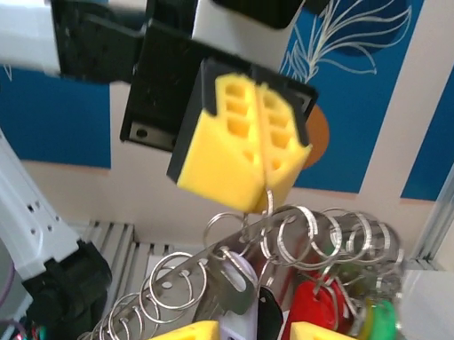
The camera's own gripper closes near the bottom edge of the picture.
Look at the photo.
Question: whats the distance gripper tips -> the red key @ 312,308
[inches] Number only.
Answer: 1.7

